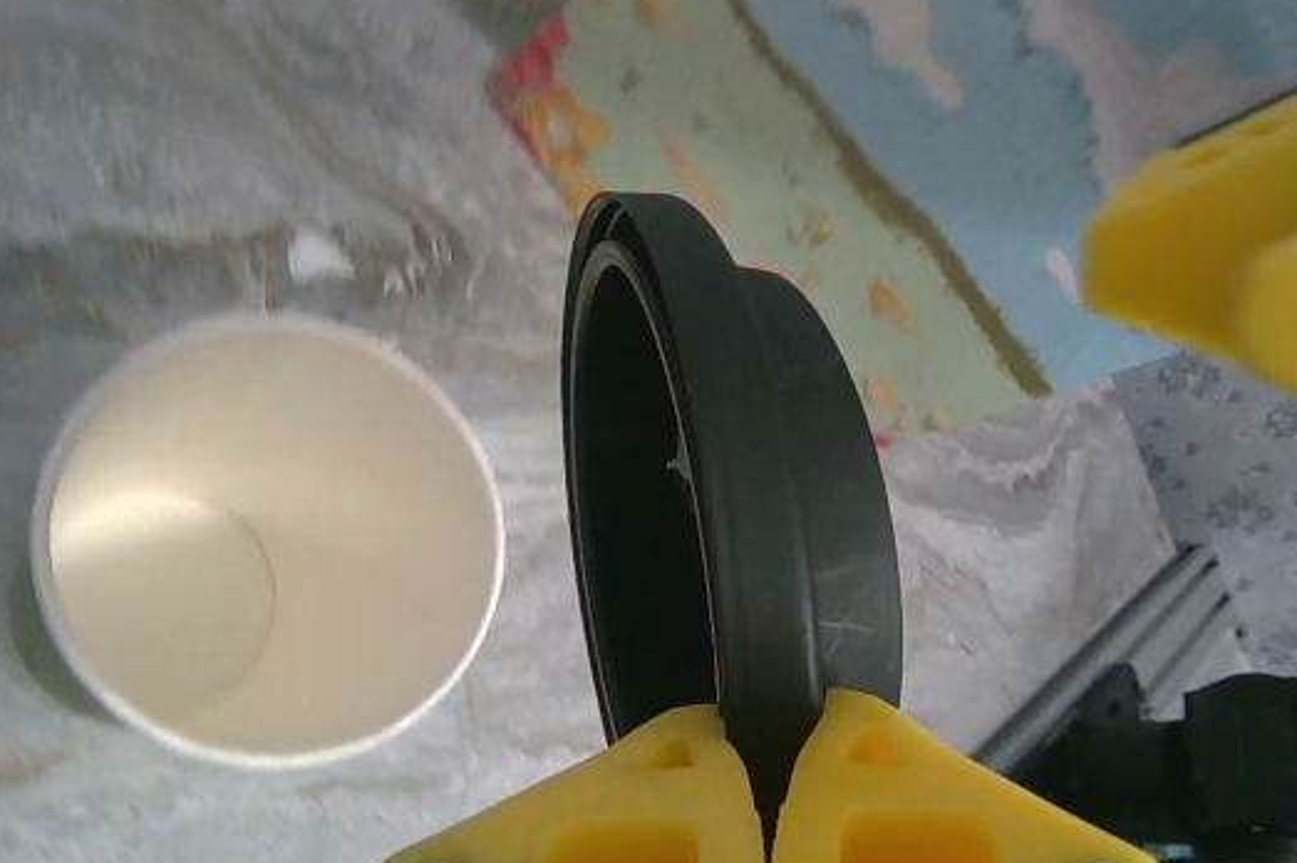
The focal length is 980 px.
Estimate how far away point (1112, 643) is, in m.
0.63
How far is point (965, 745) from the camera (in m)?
0.49
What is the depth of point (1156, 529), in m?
0.73
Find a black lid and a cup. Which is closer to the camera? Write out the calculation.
Black lid: pixel (735, 566), depth: about 8.0 cm
Cup: pixel (269, 561), depth: about 28.1 cm
Comparison: 8.0 < 28.1
Answer: black lid
